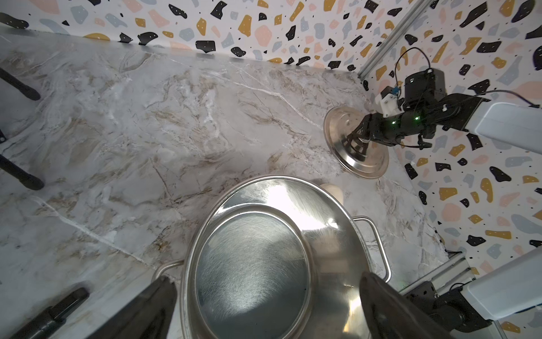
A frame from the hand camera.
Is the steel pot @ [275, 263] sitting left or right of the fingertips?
Right
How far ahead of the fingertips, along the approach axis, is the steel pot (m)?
0.214 metres
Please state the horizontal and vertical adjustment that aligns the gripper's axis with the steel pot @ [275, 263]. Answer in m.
0.016 metres to the right; 0.241 metres down
